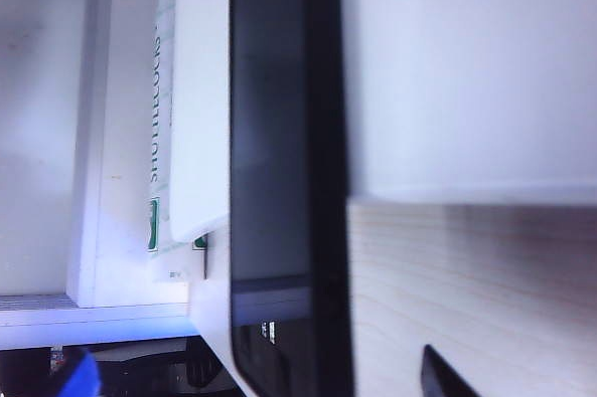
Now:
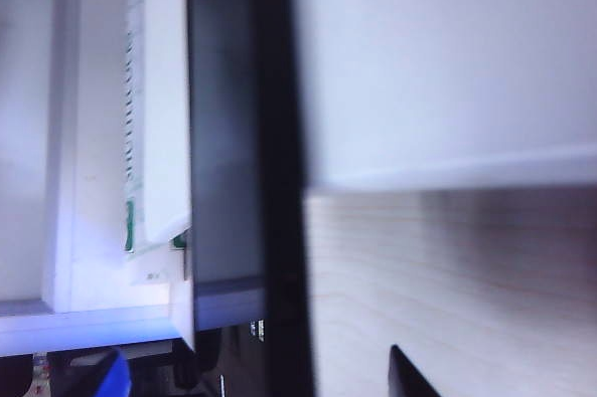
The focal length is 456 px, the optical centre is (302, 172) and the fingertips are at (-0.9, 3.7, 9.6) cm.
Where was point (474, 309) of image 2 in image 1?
[498, 314]
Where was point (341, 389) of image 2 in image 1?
[365, 387]
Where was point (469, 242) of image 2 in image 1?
[494, 251]
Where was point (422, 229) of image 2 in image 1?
[447, 238]
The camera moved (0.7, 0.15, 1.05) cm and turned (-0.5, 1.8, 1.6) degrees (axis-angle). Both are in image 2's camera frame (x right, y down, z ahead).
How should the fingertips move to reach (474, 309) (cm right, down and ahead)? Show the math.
Match in image 1: (498, 314)
Lens distortion: small, but there's too little parallax to triangulate reliably
Depth by eye ≈ 13.1 cm
Right of the camera = (x − centre x) × depth / focal length = (474 − 302) × 13.1 / 456 = 4.9 cm
Down from the camera = (y − centre y) × depth / focal length = (309 − 172) × 13.1 / 456 = 3.9 cm
Offset = (right, down, depth) − fingertips = (4.9, 3.9, 13.1) − (-0.9, 3.7, 9.6) = (5.8, 0.2, 3.5) cm
Between the fingers? no
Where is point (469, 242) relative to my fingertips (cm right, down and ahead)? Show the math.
Match in image 1: (494, 251)
Lens distortion: small
Without the rotation = (494, 251) rotated by (0.5, -1.8, -1.6) degrees = (479, 241)
Disparity in x = 479 − 469 = 10 px
Pixels from centre = 479 − 302 = 177 px
Depth = (focal length × move right − pixels from centre × move ahead) / disparity = (456 × 0.7 − 177 × 1.05) / 10 = (319.2 − 185.85) / 10 = 133.35 / 10 = 13.3 cm
Right of the camera = (x − centre x) × depth / focal length = (469 − 302) × 13.3 / 456 = 4.9 cm
Down from the camera = (y − centre y) × depth / focal length = (242 − 172) × 13.3 / 456 = 2.0 cm
Offset = (right, down, depth) − fingertips = (4.9, 2.0, 13.3) − (-0.9, 3.7, 9.6) = (5.8, -1.7, 3.7) cm
Between the fingers? no
